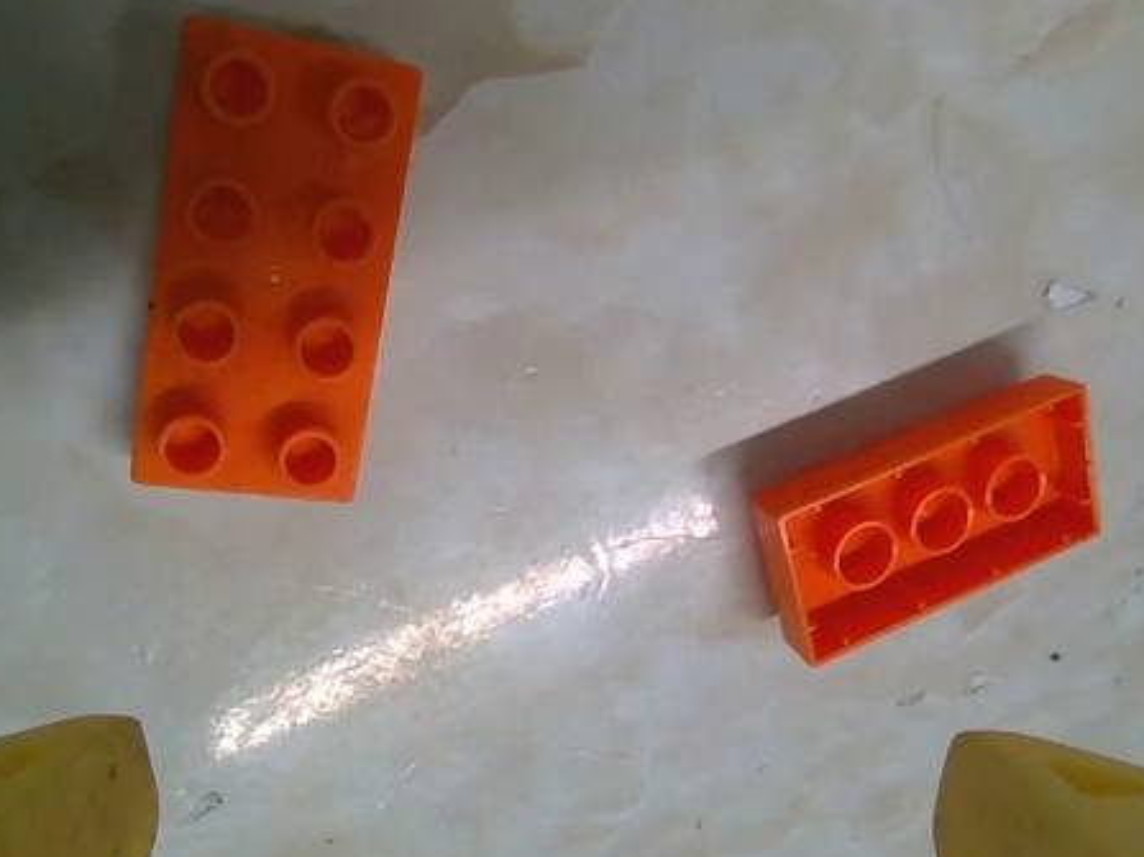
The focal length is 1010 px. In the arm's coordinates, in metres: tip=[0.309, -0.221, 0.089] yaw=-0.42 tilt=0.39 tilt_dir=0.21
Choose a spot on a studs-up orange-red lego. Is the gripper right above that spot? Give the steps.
Studs-up orange-red lego: pixel (272, 259)
Where the gripper would land: (401, 517)
Offset right in the image: about -0.019 m
Offset up in the image: about 0.043 m
Image right, in the arm's axes = (cos(yaw), sin(yaw)) = (cos(-0.42), sin(-0.42)) = (0.913, -0.408)
Image up, in the arm's axes = (-sin(yaw), cos(yaw)) = (0.408, 0.913)
Move = offset right * image right + offset up * image up = -0.019 * (0.913, -0.408) + 0.043 * (0.408, 0.913) = (0.000, 0.047) m
New position = tip + move = (0.309, -0.221) + (0.000, 0.047) = (0.309, -0.174) m
Distance to move = sqrt(0.000^2 + 0.047^2) = 0.047 m
Lined up (within 0.02 m)? 0.047 >= 0.02, so no
